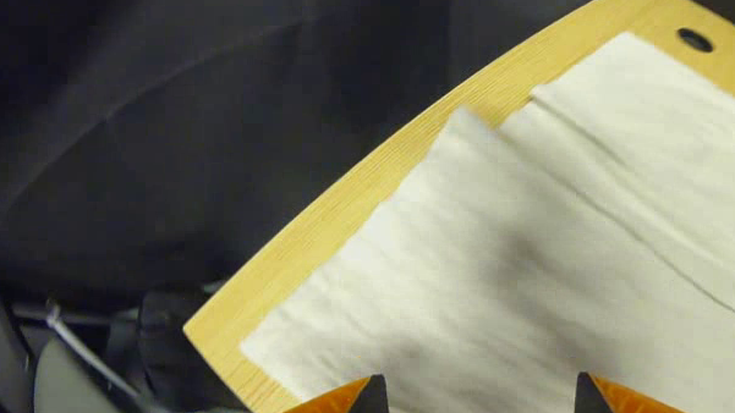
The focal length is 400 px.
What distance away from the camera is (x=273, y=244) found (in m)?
0.28

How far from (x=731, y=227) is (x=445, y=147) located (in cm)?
25.5

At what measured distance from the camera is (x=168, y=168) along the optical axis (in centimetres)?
63.8

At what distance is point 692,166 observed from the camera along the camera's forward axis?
25.1cm

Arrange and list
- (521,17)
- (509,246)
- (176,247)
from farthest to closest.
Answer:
(176,247) → (521,17) → (509,246)

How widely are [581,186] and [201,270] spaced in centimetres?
93.2

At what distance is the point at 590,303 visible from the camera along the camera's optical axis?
0.22 meters

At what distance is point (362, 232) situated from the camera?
0.904 feet

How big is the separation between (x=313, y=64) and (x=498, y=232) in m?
0.47

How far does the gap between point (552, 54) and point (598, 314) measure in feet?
0.96

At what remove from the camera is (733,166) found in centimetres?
24.2

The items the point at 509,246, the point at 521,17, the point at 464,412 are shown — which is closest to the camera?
the point at 464,412

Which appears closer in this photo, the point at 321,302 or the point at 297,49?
the point at 321,302

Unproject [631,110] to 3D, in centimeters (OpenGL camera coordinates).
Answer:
(23.6, 10.6, -29.0)

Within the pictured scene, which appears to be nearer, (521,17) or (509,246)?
(509,246)

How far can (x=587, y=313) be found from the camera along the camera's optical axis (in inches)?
8.43

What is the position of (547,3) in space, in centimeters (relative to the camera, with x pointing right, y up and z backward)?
(26.8, 39.0, -51.5)

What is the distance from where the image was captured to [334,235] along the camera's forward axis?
27.9 cm

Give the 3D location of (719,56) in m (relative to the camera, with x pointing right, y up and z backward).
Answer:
(0.429, 0.235, -0.314)

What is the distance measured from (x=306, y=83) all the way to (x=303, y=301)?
0.48 metres

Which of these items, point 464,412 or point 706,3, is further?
point 706,3

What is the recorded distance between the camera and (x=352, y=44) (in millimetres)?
589

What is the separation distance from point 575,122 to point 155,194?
2.307ft
